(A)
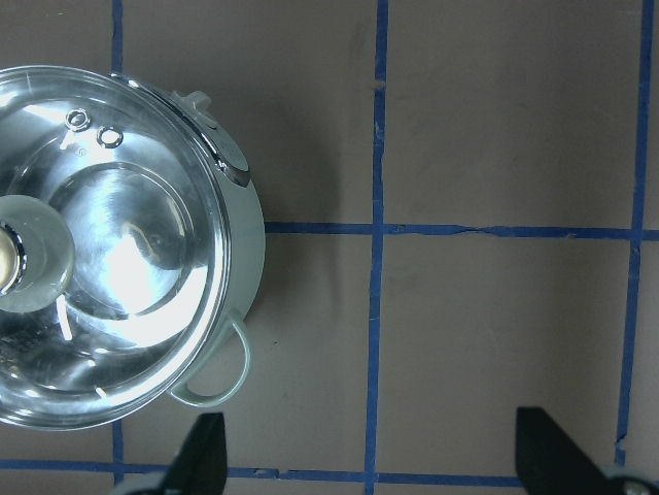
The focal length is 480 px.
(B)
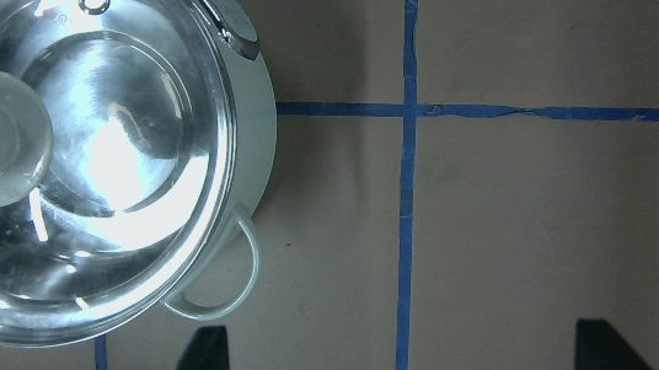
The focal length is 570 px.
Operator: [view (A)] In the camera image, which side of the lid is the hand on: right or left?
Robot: right
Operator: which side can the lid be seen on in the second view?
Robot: left
